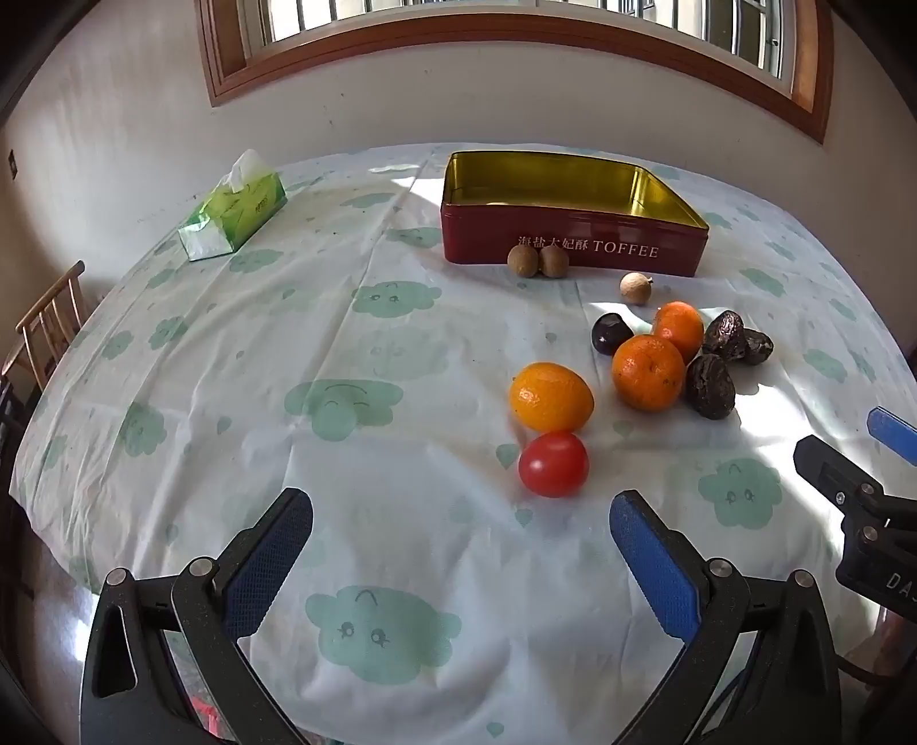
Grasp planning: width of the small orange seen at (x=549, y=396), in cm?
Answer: Approx. 3.9 cm.
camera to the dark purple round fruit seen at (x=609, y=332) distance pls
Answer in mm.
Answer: Approx. 195 mm.
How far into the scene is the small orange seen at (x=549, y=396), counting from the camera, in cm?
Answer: Approx. 15.4 cm.
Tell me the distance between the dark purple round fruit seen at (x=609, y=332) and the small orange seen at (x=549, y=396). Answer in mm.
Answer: Approx. 73 mm.
